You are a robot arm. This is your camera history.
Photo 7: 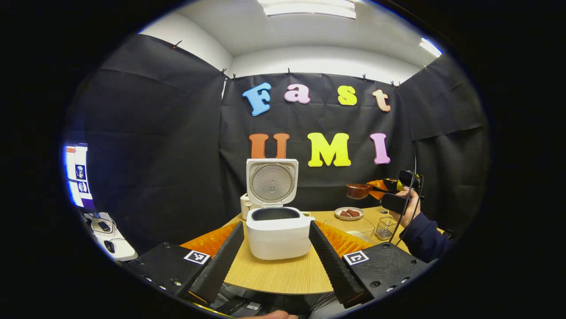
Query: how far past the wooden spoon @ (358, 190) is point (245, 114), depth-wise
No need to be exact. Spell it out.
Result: seven hundred twenty-two millimetres
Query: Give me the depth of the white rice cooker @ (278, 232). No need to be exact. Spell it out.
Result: three hundred forty-four millimetres
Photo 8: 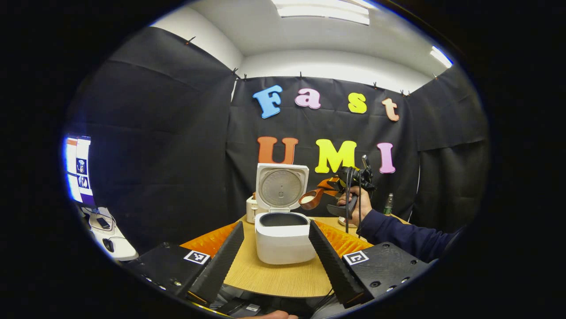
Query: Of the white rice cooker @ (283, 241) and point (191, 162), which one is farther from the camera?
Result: point (191, 162)
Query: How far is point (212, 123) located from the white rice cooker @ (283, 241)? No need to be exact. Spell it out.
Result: nine hundred thirty-six millimetres
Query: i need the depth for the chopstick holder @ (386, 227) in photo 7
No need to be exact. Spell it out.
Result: four hundred twenty millimetres
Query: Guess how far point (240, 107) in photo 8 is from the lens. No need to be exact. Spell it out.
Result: one thousand eighty-five millimetres
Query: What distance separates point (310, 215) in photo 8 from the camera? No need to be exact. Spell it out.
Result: one thousand two millimetres
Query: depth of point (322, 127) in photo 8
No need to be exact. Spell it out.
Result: one thousand sixty-nine millimetres
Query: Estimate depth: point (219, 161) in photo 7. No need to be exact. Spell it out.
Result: one thousand fifty-two millimetres
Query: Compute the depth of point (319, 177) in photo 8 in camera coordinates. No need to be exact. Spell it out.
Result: one thousand forty-one millimetres
